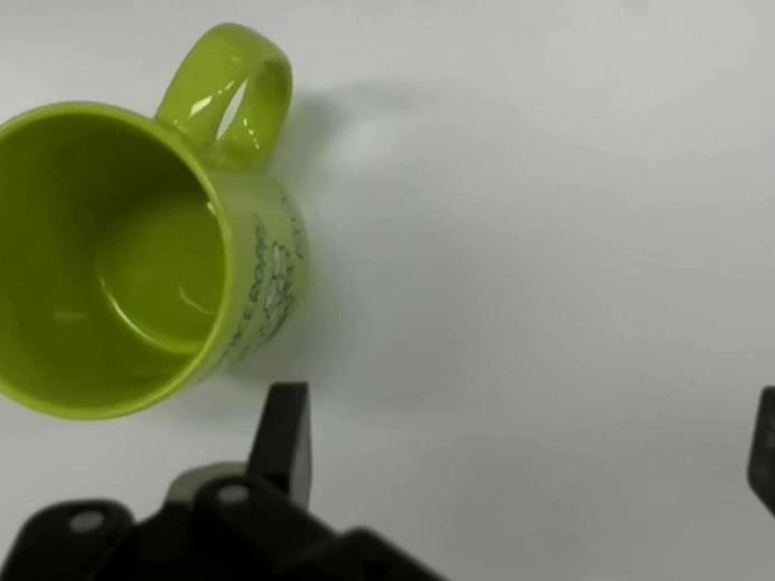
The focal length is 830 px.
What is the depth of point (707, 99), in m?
0.286
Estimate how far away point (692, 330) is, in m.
0.294
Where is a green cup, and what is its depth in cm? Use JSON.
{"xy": [119, 258], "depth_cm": 29.5}
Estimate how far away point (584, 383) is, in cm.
30.1
